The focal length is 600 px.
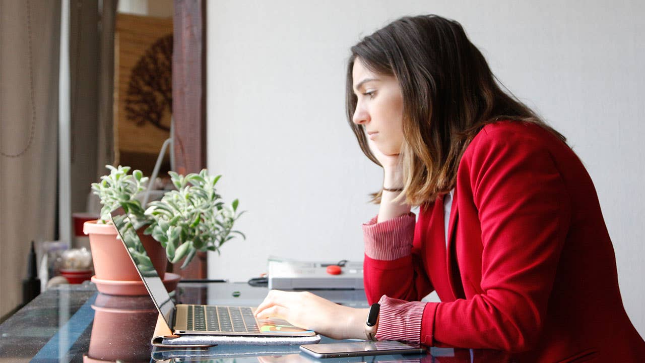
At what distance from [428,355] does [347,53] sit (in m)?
1.47

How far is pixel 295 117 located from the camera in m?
2.12

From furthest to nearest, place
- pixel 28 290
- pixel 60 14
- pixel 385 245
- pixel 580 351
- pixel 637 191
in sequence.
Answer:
1. pixel 60 14
2. pixel 28 290
3. pixel 637 191
4. pixel 385 245
5. pixel 580 351

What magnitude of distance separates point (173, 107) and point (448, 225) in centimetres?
145

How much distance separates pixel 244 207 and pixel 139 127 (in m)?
2.80

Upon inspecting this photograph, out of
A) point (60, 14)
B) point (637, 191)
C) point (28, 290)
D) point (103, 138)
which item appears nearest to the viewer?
point (637, 191)

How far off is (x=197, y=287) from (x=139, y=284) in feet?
0.80

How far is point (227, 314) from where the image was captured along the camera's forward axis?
100cm

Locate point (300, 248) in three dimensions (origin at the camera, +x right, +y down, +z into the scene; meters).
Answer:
(-0.08, 0.24, 2.13)

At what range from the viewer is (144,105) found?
15.2 feet

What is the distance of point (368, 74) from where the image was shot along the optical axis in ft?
3.63

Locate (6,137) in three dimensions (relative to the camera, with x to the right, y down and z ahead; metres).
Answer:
(-1.29, -0.18, 2.43)

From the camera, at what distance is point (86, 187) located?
3.97m

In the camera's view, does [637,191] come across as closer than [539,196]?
No

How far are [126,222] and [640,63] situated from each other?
1622 mm

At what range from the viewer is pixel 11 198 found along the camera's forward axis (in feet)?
8.08

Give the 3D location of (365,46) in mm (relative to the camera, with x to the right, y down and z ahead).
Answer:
(79, -251, 1107)

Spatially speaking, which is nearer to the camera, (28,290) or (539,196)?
(539,196)

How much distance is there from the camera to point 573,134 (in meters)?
1.92

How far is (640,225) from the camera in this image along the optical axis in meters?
1.88

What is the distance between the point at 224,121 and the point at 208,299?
1.03 meters

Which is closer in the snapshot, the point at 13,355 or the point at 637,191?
the point at 13,355

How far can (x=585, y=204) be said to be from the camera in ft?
2.93
